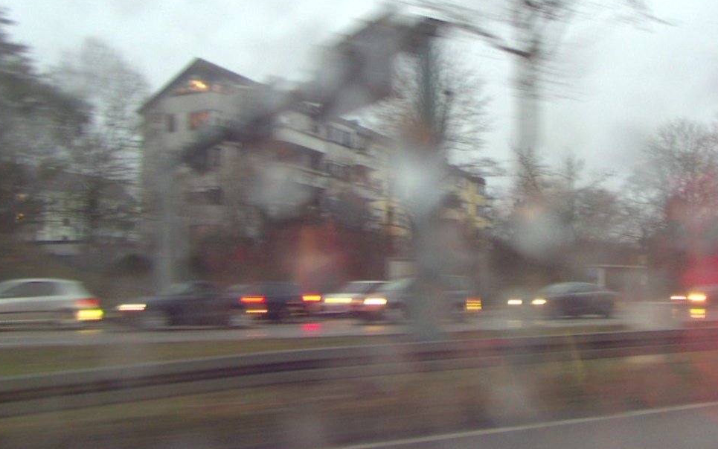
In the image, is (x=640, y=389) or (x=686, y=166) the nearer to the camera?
(x=640, y=389)

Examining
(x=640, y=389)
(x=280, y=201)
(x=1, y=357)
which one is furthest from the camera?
(x=280, y=201)

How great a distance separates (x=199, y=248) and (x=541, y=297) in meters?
35.7

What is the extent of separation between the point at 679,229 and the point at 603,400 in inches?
2023

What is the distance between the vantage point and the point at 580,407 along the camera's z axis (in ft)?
24.7

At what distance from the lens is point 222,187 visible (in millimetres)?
56083

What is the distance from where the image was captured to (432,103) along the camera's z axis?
14.2 m

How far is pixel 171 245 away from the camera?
31.7 metres

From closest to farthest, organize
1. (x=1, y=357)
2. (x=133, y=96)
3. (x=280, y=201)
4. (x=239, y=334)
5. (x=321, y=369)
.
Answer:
1. (x=321, y=369)
2. (x=1, y=357)
3. (x=239, y=334)
4. (x=133, y=96)
5. (x=280, y=201)

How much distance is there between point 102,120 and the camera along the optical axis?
41.3 metres

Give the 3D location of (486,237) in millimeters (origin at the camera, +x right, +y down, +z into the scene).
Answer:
(9056, 899, 51831)

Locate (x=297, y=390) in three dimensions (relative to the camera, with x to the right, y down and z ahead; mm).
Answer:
(-715, 1880, 8547)

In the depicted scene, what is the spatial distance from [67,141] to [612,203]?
36.0 metres

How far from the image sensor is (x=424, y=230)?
45.7ft

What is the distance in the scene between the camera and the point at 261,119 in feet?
73.6

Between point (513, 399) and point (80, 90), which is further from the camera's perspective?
point (80, 90)

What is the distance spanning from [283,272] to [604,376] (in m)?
34.4

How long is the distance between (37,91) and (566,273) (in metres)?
32.5

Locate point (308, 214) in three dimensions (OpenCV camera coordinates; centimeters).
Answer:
(-341, -62, 5019)

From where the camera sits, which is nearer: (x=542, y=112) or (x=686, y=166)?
(x=542, y=112)

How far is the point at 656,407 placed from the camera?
7510 mm

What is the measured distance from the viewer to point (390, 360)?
7608mm

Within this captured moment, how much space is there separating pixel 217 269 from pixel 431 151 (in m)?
32.9
